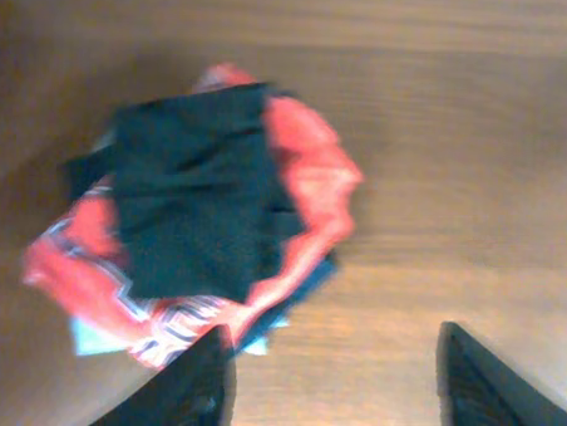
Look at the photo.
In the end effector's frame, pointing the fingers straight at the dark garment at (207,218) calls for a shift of 4 in to the left and 3 in down.
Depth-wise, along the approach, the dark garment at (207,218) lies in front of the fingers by 8 in.
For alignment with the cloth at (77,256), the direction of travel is left.
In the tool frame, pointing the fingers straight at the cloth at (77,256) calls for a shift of 8 in to the left and 4 in down.
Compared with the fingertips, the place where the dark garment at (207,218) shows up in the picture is higher.
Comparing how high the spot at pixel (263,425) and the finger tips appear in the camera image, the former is lower.
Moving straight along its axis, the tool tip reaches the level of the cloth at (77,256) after 8 in.
